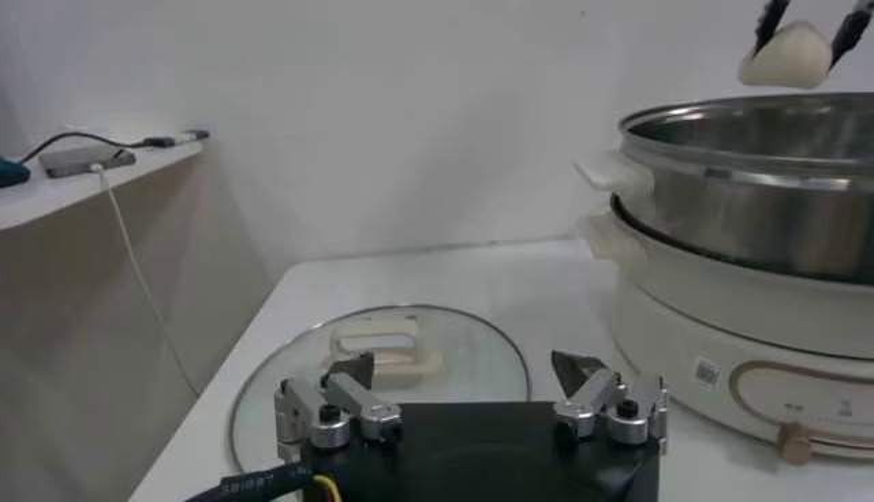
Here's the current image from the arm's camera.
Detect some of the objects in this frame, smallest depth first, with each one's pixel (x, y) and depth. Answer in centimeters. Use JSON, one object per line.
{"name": "stainless steel steamer pot", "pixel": [770, 183], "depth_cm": 26.4}
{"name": "white electric cooker", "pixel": [784, 360], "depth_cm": 30.0}
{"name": "white wall shelf", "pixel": [37, 198], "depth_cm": 41.1}
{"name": "glass pot lid", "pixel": [424, 353], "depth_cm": 43.3}
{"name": "gray power bank", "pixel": [78, 161], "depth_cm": 49.0}

